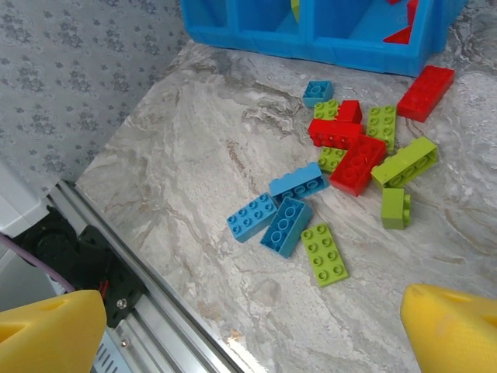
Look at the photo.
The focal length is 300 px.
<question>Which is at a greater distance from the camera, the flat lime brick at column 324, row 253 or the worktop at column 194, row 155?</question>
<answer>The worktop is deeper.</answer>
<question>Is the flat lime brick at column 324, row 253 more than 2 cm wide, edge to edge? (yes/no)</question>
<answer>Yes.</answer>
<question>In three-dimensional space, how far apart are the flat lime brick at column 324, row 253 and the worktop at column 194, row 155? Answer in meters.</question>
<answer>0.279 m or so.</answer>
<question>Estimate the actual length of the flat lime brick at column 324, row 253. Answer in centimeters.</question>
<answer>Looks like 6.4 cm.</answer>
